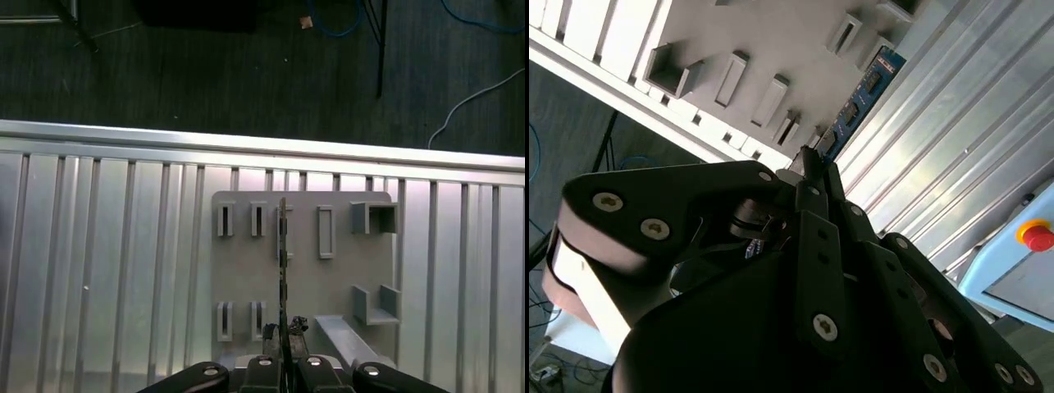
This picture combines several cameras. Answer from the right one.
Measured in 3D, the distance from the spot at [584, 309] to the spot at [914, 349] is 3in.
Of the red button at [1038, 236] and the spot at [914, 349], the more distant from the viewpoint is the red button at [1038, 236].
Judging by eye, the spot at [818, 267] is 3in from the camera.
